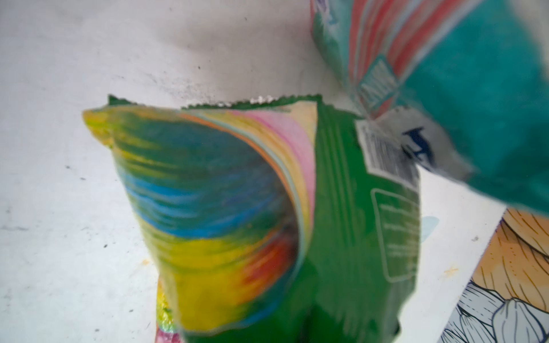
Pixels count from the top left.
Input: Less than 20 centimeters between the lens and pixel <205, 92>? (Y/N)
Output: Y
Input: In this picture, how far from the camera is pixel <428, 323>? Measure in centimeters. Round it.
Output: Pixel <428, 323> sits about 24 centimeters away.
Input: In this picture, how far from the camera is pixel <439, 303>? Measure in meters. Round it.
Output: The depth is 0.23 meters.
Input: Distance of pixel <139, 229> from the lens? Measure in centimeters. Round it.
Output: Roughly 12 centimeters.
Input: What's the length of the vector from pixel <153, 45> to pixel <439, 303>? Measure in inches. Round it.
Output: I'd say 14 inches.
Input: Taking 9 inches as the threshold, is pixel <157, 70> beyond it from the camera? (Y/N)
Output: N
